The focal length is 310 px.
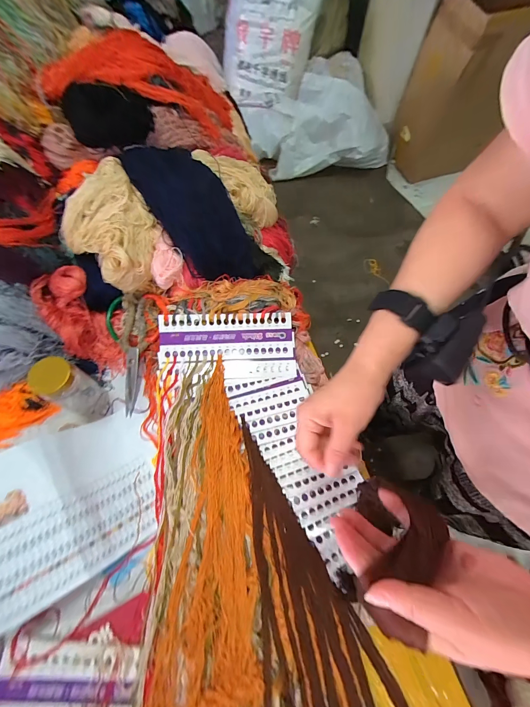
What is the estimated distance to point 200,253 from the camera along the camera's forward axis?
20.56 inches

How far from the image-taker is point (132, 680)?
15.11 inches

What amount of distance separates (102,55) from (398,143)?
151.9 cm

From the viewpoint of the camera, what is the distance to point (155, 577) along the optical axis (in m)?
0.446

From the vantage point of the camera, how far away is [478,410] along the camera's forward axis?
1.080 ft

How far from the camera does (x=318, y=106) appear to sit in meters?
1.288

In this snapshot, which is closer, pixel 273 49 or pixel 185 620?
pixel 185 620

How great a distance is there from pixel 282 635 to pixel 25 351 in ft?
1.852

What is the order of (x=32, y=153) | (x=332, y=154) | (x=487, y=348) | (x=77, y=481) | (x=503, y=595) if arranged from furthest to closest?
(x=332, y=154) → (x=32, y=153) → (x=77, y=481) → (x=487, y=348) → (x=503, y=595)

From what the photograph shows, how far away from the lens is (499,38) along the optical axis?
1106 millimetres

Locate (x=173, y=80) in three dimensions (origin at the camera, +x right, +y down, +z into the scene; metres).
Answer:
(-0.175, -0.521, 0.583)

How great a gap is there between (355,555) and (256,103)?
5.534 ft

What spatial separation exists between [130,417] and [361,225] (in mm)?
1433

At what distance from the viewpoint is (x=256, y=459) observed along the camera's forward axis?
493 mm

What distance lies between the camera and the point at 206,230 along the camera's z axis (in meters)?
0.503

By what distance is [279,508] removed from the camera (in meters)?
0.467

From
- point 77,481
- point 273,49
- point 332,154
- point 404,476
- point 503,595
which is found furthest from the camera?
point 332,154

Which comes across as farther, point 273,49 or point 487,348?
point 273,49

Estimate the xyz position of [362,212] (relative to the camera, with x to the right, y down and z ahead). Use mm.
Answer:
(495, -713, 1547)

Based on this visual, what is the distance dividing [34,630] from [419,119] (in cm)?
217.3

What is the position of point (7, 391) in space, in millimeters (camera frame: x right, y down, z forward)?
(-427, 62, 508)

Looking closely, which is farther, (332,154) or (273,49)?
(332,154)

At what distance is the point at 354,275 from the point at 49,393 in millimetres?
1280
